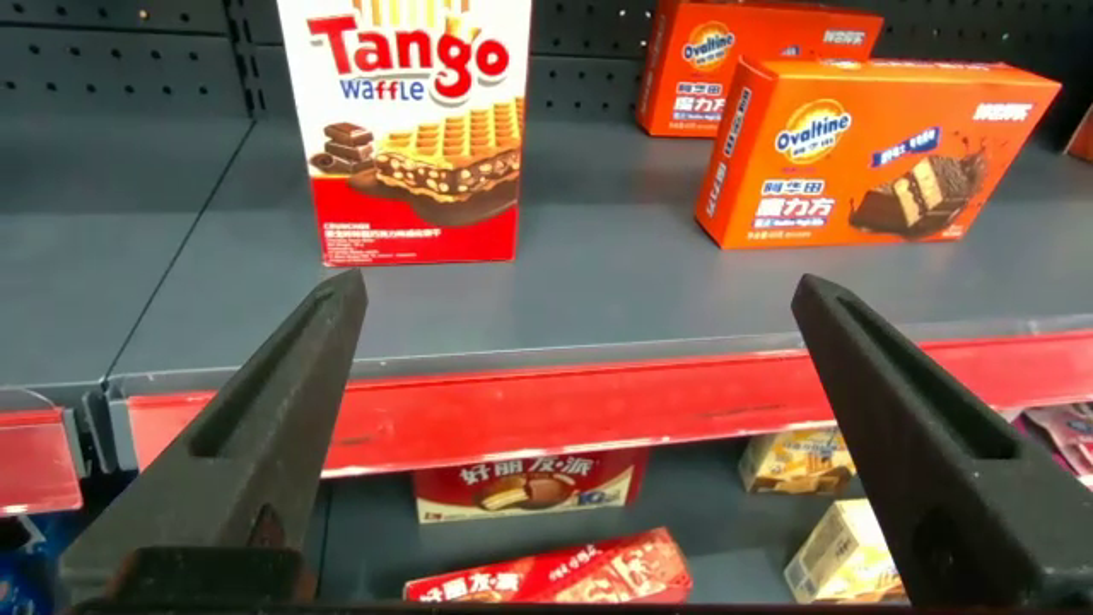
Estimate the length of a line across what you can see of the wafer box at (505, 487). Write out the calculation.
Real size ≈ 26.6 cm
Edges: (417, 495), (643, 475)
Apparent size = √((643 - 417)² + (495 - 475)²) = 227 px
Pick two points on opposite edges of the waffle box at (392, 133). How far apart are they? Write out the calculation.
Real size ≈ 10.6 cm
Edges: (301, 133), (523, 133)
Apparent size = 523 - 301 = 222 px
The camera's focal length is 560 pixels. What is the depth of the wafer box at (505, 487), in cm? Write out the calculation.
Depth = focal length · real size / apparent size = 560 · 26.6 / 227 = 65.6 cm
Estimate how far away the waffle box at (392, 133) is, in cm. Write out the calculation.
Depth = focal length · real size / apparent size = 560 · 10.6 / 222 = 26.7 cm
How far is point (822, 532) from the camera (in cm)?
60.3
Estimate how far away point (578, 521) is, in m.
0.666
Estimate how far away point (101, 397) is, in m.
0.216
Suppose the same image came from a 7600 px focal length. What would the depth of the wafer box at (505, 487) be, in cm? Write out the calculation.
Depth = focal length · real size / apparent size = 7600 · 26.6 / 227 = 890.6 cm
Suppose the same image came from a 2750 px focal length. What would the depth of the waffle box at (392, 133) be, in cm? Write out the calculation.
Depth = focal length · real size / apparent size = 2750 · 10.6 / 222 = 131.3 cm
